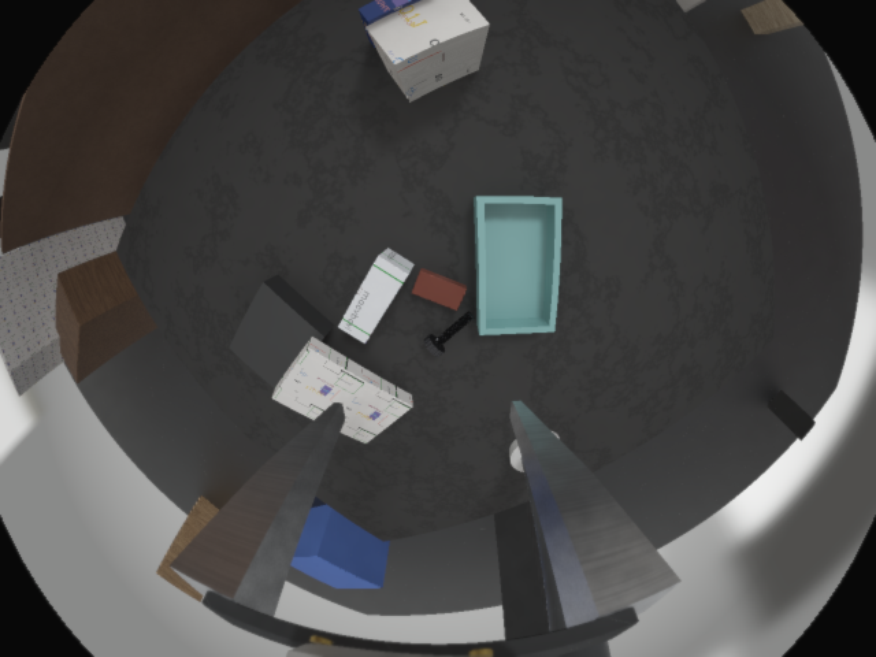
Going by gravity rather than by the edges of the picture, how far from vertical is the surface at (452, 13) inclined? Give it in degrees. 90°.
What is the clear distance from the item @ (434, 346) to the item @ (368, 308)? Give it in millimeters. 59 millimeters.
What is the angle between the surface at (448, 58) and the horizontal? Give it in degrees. 90°.
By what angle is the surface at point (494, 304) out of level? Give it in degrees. 0°.
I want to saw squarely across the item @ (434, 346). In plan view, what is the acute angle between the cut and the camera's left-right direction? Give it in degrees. 42°.
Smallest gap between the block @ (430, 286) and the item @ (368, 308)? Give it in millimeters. 9 millimeters.
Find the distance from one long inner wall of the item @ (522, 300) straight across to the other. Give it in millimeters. 74 millimeters.
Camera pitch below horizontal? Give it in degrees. 66°.
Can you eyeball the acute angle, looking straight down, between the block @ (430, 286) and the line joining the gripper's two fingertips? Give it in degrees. 23°.
